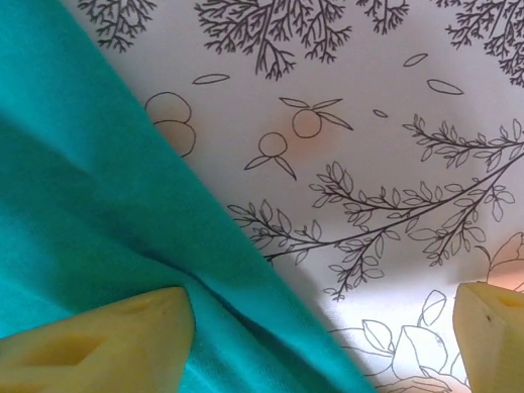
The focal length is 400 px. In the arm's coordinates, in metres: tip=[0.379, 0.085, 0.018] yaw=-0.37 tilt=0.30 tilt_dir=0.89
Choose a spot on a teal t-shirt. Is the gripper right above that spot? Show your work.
Teal t-shirt: at (103, 218)
Where the gripper would land: (321, 294)
Offset right in the image: about -0.048 m
Offset up in the image: about 0.023 m
Image right, in the arm's axes = (cos(yaw), sin(yaw)) = (cos(-0.37), sin(-0.37)) = (0.932, -0.362)
Image up, in the arm's axes = (-sin(yaw), cos(yaw)) = (0.362, 0.932)
Move = offset right * image right + offset up * image up = -0.048 * (0.932, -0.362) + 0.023 * (0.362, 0.932) = (-0.036, 0.039) m
Target = tip + move = (0.379, 0.085) + (-0.036, 0.039) = (0.343, 0.124) m
Distance to move = sqrt((-0.036)^2 + 0.039^2) = 0.053 m
Lined up (within 0.02 m)? 0.053 >= 0.02, so no
